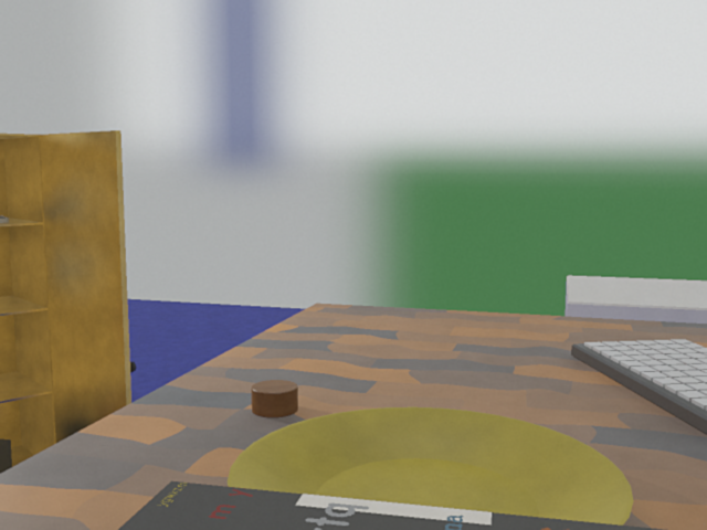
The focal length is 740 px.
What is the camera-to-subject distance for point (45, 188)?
183.3 cm

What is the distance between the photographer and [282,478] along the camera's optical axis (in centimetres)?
43.8

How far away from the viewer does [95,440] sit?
533 millimetres

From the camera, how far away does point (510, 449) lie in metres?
0.483

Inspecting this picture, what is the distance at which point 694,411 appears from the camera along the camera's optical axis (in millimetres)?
558

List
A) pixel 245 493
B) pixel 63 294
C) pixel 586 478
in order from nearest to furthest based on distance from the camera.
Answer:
pixel 245 493 < pixel 586 478 < pixel 63 294

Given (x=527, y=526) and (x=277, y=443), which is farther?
(x=277, y=443)

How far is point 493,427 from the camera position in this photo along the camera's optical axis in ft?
1.658

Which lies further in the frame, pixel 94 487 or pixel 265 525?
pixel 94 487

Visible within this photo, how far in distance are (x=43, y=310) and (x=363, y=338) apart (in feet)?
4.354

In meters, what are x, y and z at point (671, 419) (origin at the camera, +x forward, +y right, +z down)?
(0.579, 0.249, 0.121)

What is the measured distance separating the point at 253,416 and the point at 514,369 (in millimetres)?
275

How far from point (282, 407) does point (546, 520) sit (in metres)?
0.349

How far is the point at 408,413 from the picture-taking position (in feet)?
1.728

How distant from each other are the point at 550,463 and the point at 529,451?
2.0 centimetres

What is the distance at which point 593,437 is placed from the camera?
53.9 centimetres

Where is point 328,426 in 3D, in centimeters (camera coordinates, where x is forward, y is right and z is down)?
(50.5, -1.7, 11.1)
